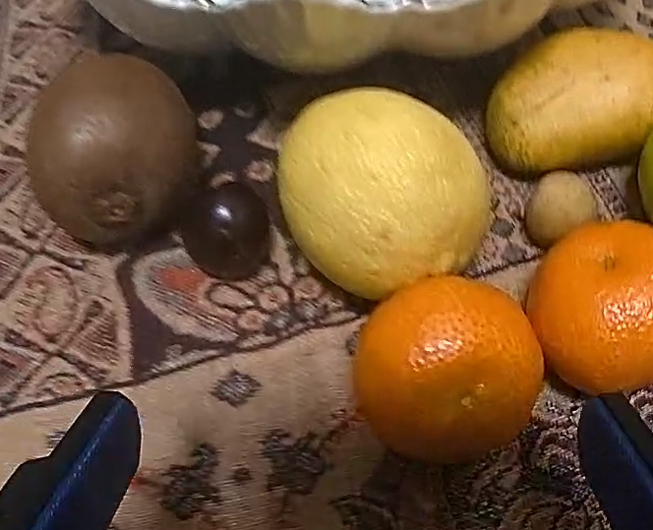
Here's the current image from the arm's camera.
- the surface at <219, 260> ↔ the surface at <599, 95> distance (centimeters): 12.7
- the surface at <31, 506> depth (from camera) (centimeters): 7.7
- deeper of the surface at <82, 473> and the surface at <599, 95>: surface at <599, 95>
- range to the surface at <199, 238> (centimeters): 17.3
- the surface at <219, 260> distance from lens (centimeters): 17.5
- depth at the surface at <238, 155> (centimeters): 20.8
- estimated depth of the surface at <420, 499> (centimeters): 14.9
